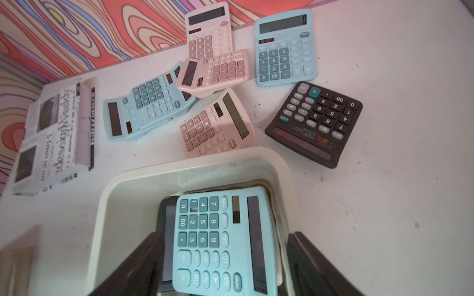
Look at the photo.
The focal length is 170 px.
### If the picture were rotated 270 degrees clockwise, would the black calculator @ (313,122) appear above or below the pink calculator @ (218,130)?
above

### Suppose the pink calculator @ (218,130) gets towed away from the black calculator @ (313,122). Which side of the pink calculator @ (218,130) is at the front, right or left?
left

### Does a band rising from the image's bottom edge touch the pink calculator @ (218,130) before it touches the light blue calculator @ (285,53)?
yes

